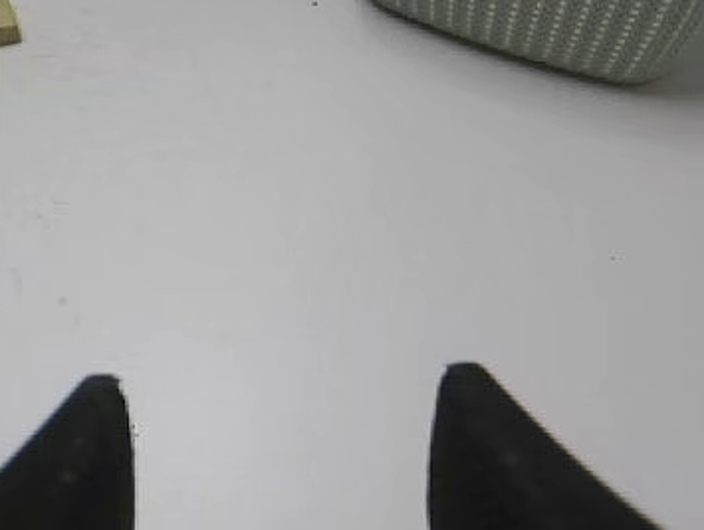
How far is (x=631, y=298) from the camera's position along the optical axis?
1.376ft

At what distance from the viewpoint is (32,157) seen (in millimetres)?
443

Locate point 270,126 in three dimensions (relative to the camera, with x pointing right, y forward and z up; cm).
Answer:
(-3.9, 46.7, 6.7)

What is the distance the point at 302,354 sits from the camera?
1.283 ft

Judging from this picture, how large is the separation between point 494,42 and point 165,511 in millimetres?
288

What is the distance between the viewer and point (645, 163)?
1.537ft

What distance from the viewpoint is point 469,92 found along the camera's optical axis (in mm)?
490

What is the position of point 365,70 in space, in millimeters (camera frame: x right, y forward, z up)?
(7, 495, 99)

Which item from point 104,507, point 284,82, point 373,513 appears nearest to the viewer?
point 104,507

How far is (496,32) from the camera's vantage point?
0.493m

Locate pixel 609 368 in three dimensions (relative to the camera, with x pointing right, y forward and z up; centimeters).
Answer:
(10.3, 39.8, -4.1)

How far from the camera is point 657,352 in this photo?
1.326ft

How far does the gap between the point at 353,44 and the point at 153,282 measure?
18.0cm

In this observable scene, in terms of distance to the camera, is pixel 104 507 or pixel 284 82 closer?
pixel 104 507

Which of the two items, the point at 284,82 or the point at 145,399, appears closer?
the point at 145,399

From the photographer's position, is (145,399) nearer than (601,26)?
Yes

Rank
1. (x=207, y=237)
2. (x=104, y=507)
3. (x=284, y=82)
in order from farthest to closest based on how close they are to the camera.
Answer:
(x=284, y=82) > (x=207, y=237) > (x=104, y=507)

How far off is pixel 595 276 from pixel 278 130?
16.1cm

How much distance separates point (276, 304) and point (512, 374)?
99 mm

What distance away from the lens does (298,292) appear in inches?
16.09

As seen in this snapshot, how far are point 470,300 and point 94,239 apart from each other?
0.164 metres

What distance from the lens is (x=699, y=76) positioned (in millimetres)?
508

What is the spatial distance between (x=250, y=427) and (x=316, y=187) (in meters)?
0.125
